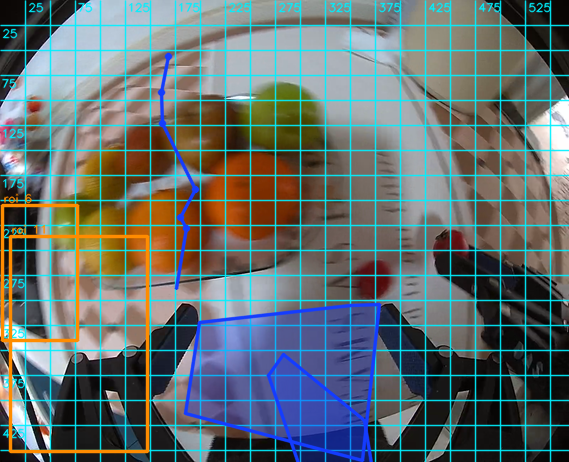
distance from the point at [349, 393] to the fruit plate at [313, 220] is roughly 159 millimetres
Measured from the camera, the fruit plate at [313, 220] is 150 millimetres away.
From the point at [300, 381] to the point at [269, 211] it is 147 millimetres.
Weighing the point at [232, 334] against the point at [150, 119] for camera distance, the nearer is the point at [232, 334].
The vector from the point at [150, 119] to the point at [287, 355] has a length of 304 millimetres.
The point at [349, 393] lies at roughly 158 millimetres from the camera.
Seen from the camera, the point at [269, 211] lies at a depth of 129 millimetres.
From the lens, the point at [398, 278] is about 168 millimetres away.
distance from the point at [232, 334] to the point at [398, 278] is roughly 150 millimetres
